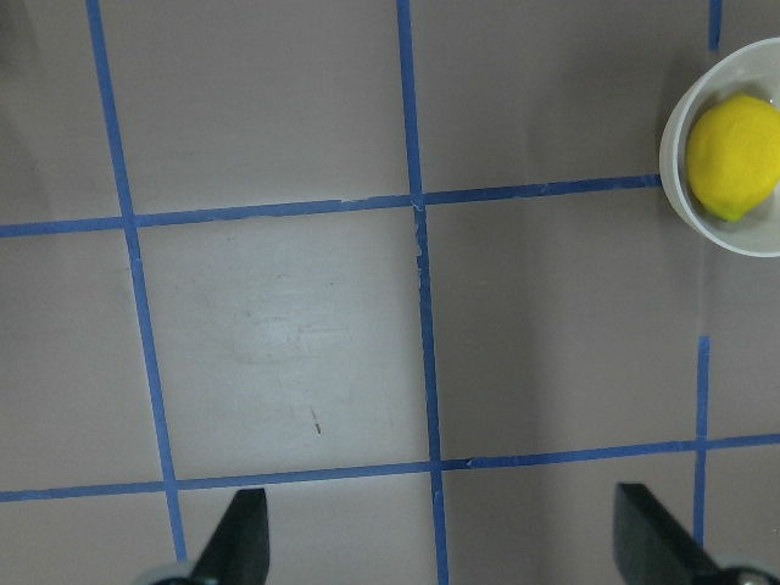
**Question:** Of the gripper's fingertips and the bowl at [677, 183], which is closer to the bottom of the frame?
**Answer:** the gripper's fingertips

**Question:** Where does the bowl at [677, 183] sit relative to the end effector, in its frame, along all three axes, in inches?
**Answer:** 7.3 to the right, 4.3 up, 9.9 forward

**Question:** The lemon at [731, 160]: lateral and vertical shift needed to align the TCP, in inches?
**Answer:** 9.0 to the right, 4.9 up

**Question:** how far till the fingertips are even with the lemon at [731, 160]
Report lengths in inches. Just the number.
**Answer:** 10.3

